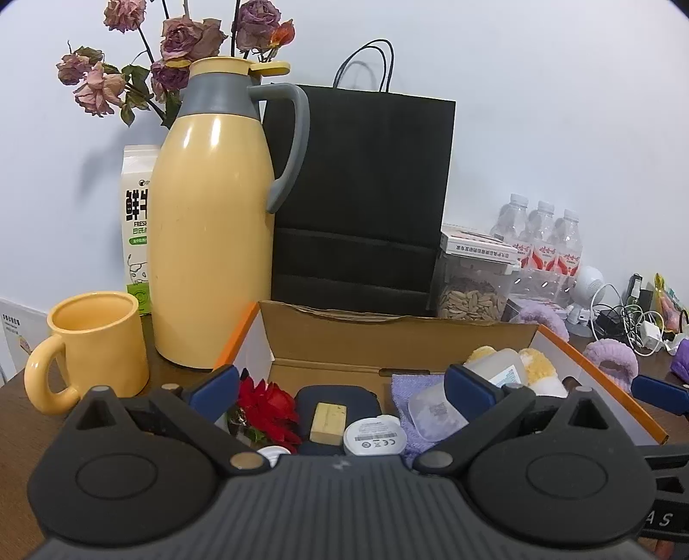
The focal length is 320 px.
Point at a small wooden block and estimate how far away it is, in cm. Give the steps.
Location: (330, 422)
Edge pixels: (312, 421), (345, 427)
Size in the image = √((345 − 312)² + (427 − 421)²) = 34 px
Real size ≈ 2.2 cm
Depth = focal length × real size ÷ size in the image = 320 × 2.2 ÷ 34 = 20.7 cm
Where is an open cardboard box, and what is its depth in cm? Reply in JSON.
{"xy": [401, 334], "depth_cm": 32.3}
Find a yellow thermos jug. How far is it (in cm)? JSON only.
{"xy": [215, 241], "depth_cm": 26.9}
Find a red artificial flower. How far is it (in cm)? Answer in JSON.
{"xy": [269, 407], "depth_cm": 18.9}
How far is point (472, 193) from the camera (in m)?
0.501
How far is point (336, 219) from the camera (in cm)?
41.4
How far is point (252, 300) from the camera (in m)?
0.309
